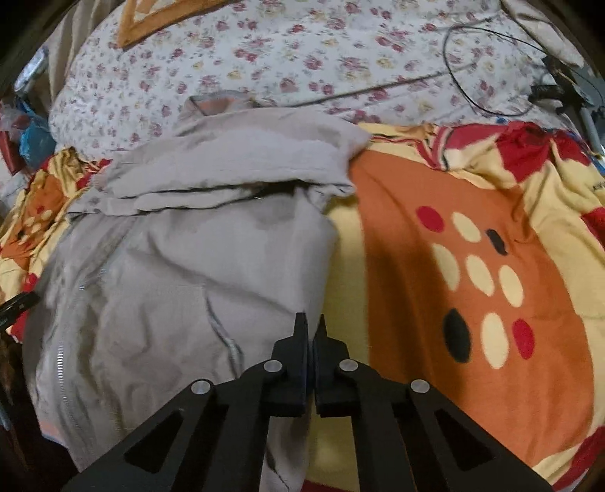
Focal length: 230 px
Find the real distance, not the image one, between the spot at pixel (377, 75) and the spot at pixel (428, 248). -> About 12.2 inches.
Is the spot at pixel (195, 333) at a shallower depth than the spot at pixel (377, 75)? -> Yes.
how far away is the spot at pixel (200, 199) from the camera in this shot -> About 7.4 inches.
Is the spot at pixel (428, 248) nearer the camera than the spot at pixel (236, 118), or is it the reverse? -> The spot at pixel (428, 248).
